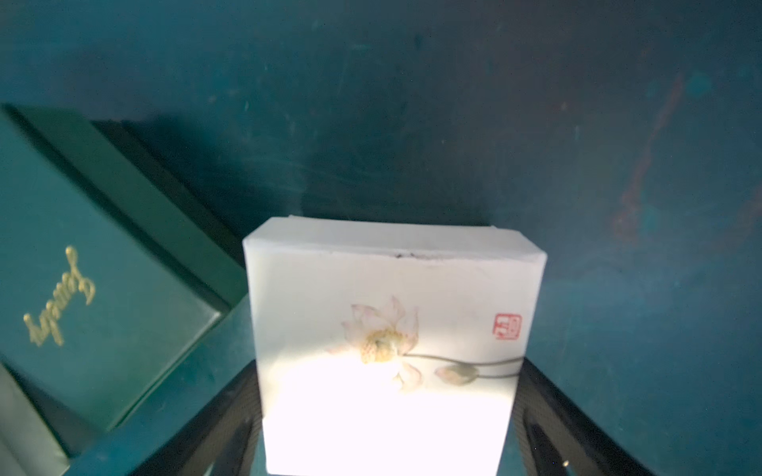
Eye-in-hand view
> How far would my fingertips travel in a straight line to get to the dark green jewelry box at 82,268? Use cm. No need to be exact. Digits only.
11
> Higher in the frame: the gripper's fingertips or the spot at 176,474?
the gripper's fingertips
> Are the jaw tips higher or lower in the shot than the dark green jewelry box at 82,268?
lower
